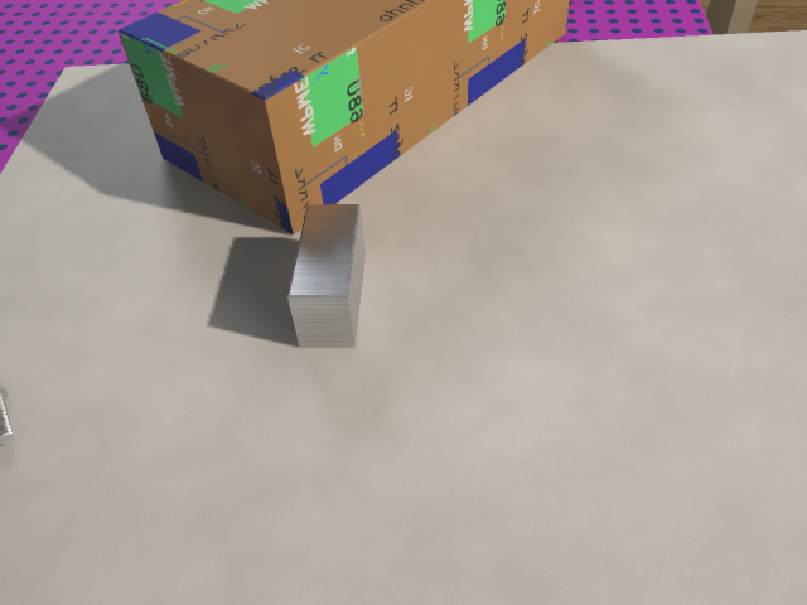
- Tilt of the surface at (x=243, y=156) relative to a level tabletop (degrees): 90
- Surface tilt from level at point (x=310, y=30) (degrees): 0
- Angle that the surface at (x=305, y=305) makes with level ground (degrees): 90
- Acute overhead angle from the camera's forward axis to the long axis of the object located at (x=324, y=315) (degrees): 5
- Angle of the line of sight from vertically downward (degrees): 43
